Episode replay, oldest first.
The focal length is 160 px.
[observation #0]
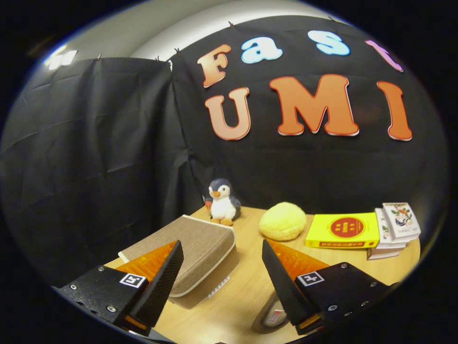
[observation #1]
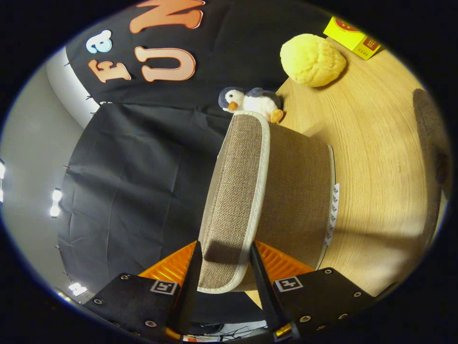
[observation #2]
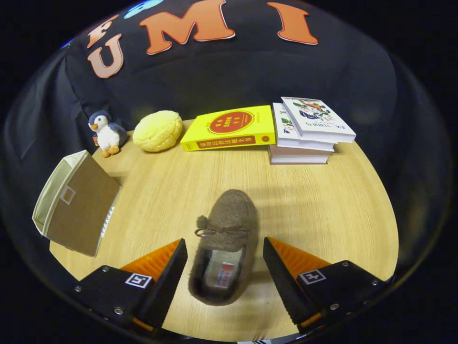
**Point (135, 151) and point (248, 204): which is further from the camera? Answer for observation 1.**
Point (135, 151)

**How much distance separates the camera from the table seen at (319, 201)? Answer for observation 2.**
0.285 m

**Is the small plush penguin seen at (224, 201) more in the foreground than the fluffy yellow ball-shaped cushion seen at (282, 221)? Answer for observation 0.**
Nope

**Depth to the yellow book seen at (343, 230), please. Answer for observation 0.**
0.391 m

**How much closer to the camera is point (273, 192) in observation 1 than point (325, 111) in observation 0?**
0.339 m

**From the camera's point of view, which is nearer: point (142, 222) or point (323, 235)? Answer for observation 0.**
Point (323, 235)

